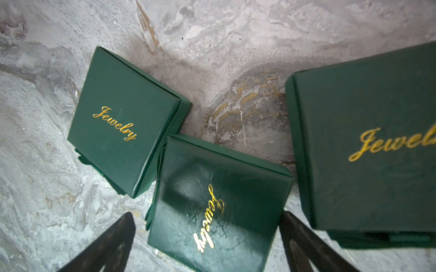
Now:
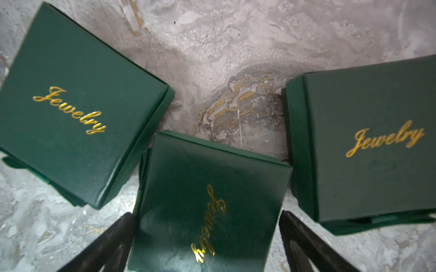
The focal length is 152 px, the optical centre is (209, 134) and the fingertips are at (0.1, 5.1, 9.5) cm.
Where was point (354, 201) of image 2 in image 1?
[361, 211]
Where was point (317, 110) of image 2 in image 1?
[311, 110]
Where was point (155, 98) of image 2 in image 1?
[170, 111]
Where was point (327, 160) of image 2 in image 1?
[324, 164]
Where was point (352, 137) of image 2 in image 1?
[356, 138]
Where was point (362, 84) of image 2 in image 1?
[369, 77]
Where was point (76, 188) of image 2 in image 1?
[119, 181]
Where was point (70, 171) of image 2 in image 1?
[115, 168]
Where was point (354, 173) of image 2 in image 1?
[361, 180]
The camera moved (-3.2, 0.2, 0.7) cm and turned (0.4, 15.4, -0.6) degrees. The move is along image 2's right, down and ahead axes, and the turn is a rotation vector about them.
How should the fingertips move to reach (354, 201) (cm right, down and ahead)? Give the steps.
In image 1: (361, 211)
Lens distortion: small
Corrected for the turn = (361, 211) rotated by (-0.4, -15.4, 0.6) degrees = (295, 199)
Parallax in x = 295 - 354 = -59 px
Pixels from centre = 295 - 209 = 86 px
Depth = (focal length * move right - pixels from centre * move ahead) / parallax = (152 * (-3.2) - 86 * 0.7) / (-59) = (-486.4 - 60.2) / (-59) = -546.6 / (-59) = 9.3 cm
Right of the camera ~ 8.9 cm
Down from the camera ~ 3.8 cm
Offset = (right, down, depth) - fingertips = (8.9, 3.8, 9.3) - (0.1, 5.1, 9.5) = (8.8, -1.3, -0.2) cm
Would the fingertips close on that exact spot? no
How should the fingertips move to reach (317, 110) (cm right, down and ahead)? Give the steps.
In image 1: (311, 110)
Lens distortion: small
Corrected for the turn = (311, 110) rotated by (-0.4, -15.4, 0.6) degrees = (260, 115)
Parallax in x = 260 - 317 = -57 px
Pixels from centre = 260 - 209 = 51 px
Depth = (focal length * move right - pixels from centre * move ahead) / parallax = (152 * (-3.2) - 51 * 0.7) / (-57) = (-486.4 - 35.7) / (-57) = -522.1 / (-57) = 9.2 cm
Right of the camera = (x - centre x) * depth / focal length = (317 - 209) * 9.2 / 152 = 6.5 cm
Down from the camera = (y - centre y) * depth / focal length = (110 - 134) * 9.2 / 152 = -1.5 cm
Offset = (right, down, depth) - fingertips = (6.5, -1.5, 9.2) - (0.1, 5.1, 9.5) = (6.4, -6.6, -0.3) cm
Would the fingertips close on that exact spot? no
